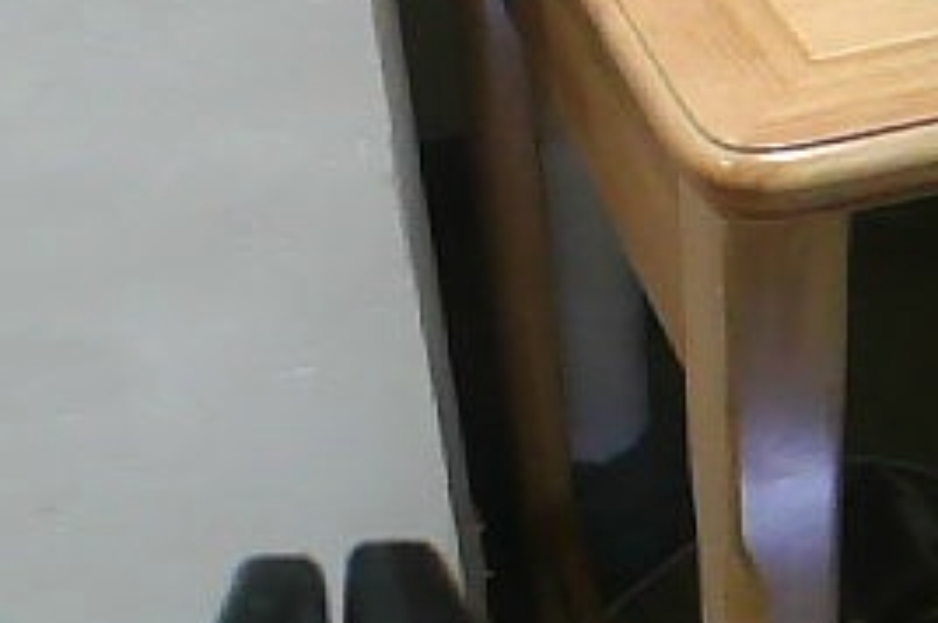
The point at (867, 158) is 0.0 inches above the table.
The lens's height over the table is 10.7 inches.
